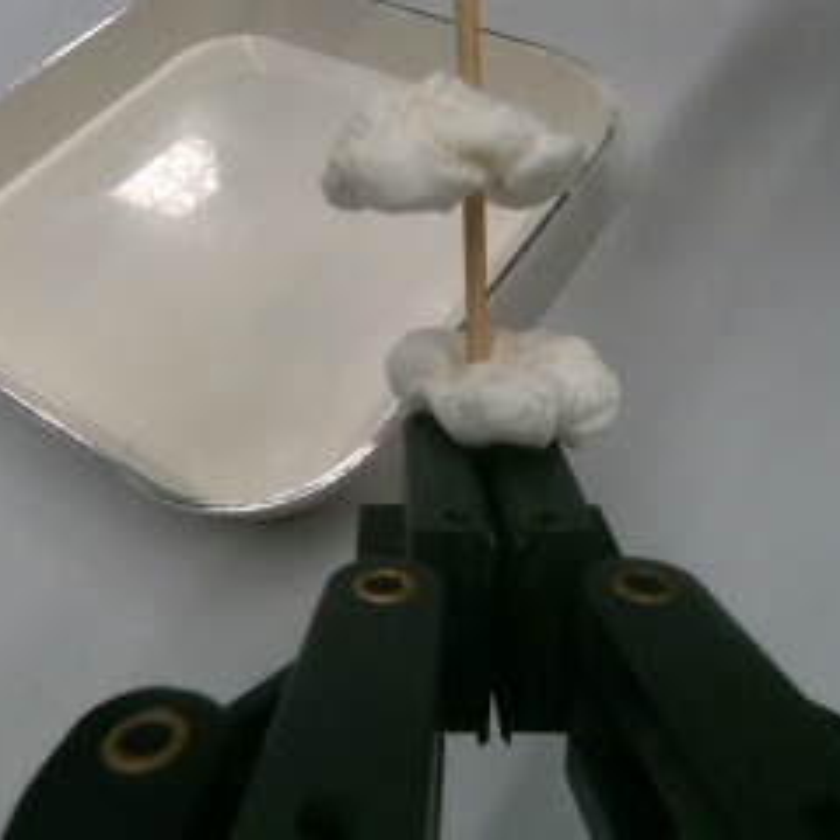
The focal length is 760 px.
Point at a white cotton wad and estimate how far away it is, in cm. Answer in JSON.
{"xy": [435, 145], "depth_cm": 9.3}
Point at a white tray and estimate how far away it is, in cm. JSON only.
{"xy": [110, 250], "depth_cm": 19.0}
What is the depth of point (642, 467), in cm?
14.6
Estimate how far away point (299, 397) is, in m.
0.16
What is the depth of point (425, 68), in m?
0.21
